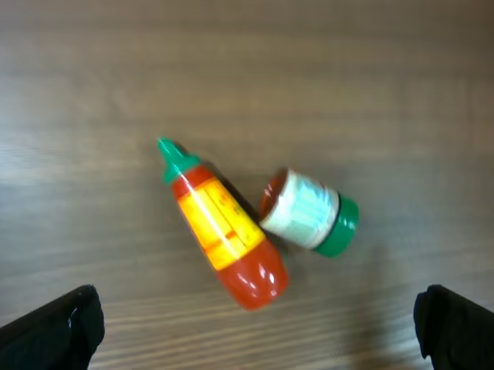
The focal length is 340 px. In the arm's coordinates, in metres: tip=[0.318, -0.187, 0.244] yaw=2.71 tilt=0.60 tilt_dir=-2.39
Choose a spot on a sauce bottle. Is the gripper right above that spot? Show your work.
Sauce bottle: pixel (221, 226)
Spot straight below the gripper: (202, 243)
Gap right in the picture ≈ 0.016 m
Gap up in the picture ≈ 0.015 m
Picture right, in the arm's axes = (cos(yaw), sin(yaw)) = (cos(2.71), sin(2.71)) = (-0.908, 0.418)
Picture up, in the arm's axes = (-sin(yaw), cos(yaw)) = (-0.418, -0.908)
Move = gap right * picture right + gap up * picture up = 0.016 * (-0.908, 0.418) + 0.015 * (-0.418, -0.908) = (-0.021, -0.007) m
Target = tip + move = (0.318, -0.187) + (-0.021, -0.007) = (0.297, -0.194) m
Length of the move = sqrt((-0.021)^2 + (-0.007)^2) = 0.022 m
Lined up (within 0.02 m)? 0.022 >= 0.02, so no
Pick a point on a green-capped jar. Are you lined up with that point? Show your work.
Green-capped jar: pixel (311, 213)
Spot straight below the gripper: (202, 243)
Gap right in the picture ≈ 0.096 m
Gap up in the picture ≈ 0.028 m
Picture right, in the arm's axes = (cos(yaw), sin(yaw)) = (cos(2.71), sin(2.71)) = (-0.908, 0.418)
Picture up, in the arm's axes = (-sin(yaw), cos(yaw)) = (-0.418, -0.908)
Move = gap right * picture right + gap up * picture up = 0.096 * (-0.908, 0.418) + 0.028 * (-0.418, -0.908) = (-0.099, 0.015) m
Target = tip + move = (0.318, -0.187) + (-0.099, 0.015) = (0.219, -0.172) m
Length of the move = sqrt((-0.099)^2 + 0.015^2) = 0.100 m
Lined up (within 0.02 m)? 0.100 >= 0.02, so no
